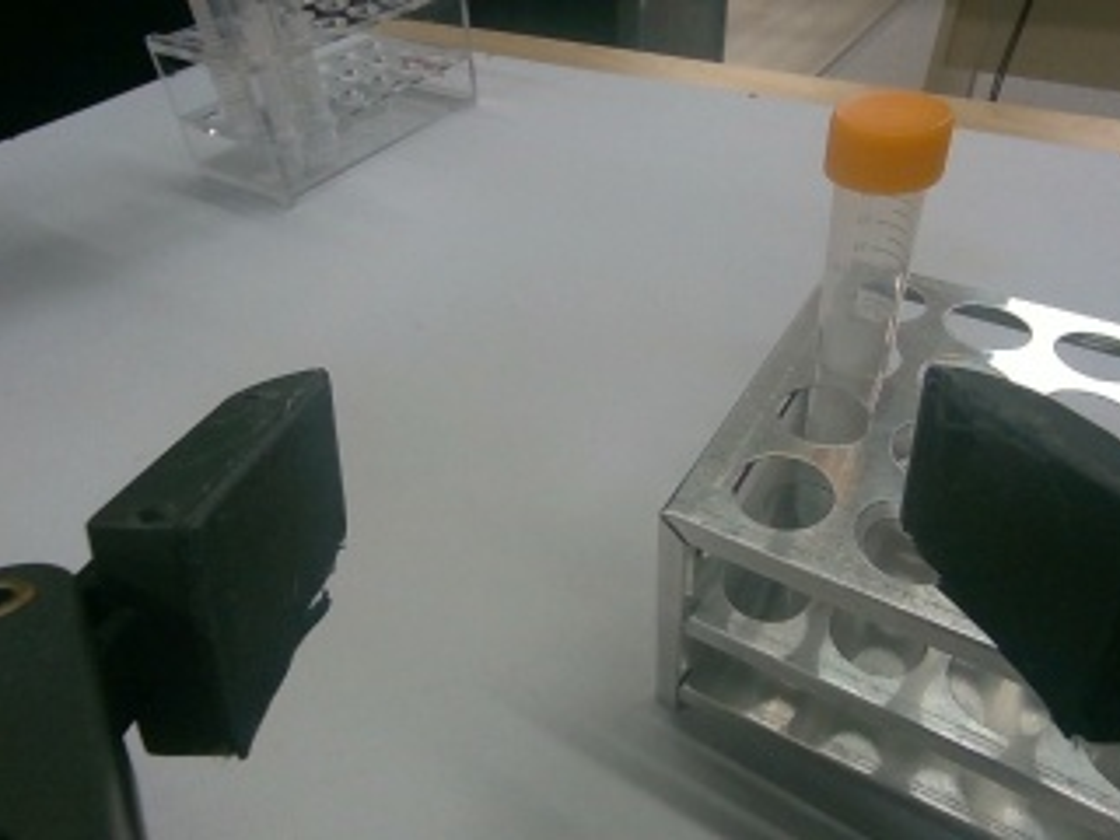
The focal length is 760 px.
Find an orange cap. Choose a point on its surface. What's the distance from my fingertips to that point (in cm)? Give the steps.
Where the fingertips would meet: at (629, 464), depth ≈ 11.2 cm
Orange cap: at (894, 124), depth ≈ 13.1 cm
Ahead = object depth - fingertip depth = 13.1 - 11.2 = 1.9 cm
Right of the fingertips ≈ 4.7 cm
Down from the fingertips ≈ -5.8 cm
Straight-line distance = √(ahead² + right² + down²) = √(1.9² + 4.7² + (-5.8)²) = 7.7 cm
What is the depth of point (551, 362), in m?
0.290
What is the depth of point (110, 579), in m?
0.067
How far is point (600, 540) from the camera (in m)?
0.228
